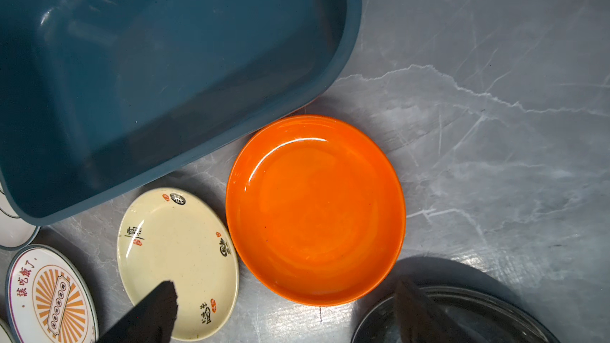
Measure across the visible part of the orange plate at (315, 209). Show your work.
Real size ≈ 15.2 cm
Edge pixels: (234, 243), (397, 177)
Size in pixels = √((397 − 234)² + (243 − 177)²) = 176 px
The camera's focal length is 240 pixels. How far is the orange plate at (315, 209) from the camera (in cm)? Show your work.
Depth = focal length × real size ÷ size in pixels = 240 × 15.2 ÷ 176 = 20.7 cm
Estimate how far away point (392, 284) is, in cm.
20.3
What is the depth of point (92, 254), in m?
0.311
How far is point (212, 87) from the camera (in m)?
0.229
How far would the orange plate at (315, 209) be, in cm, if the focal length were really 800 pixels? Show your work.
Depth = focal length × real size ÷ size in pixels = 800 × 15.2 ÷ 176 = 69.1 cm
